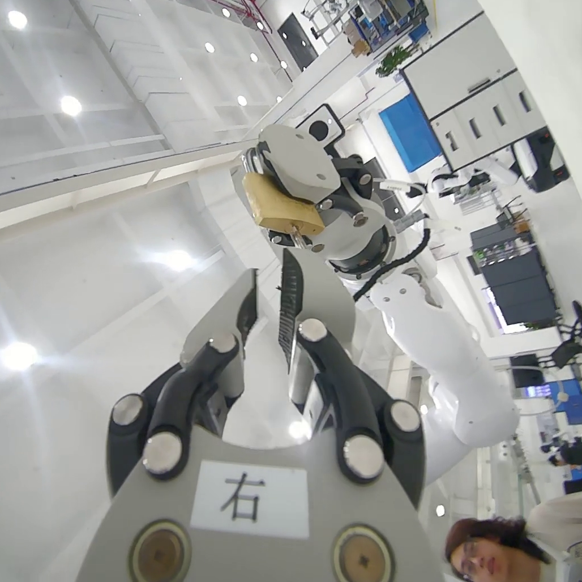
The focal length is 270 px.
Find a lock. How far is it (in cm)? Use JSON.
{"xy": [279, 205], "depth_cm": 14.6}
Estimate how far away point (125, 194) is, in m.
3.301
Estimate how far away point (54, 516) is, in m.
2.153
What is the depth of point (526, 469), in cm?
374.3
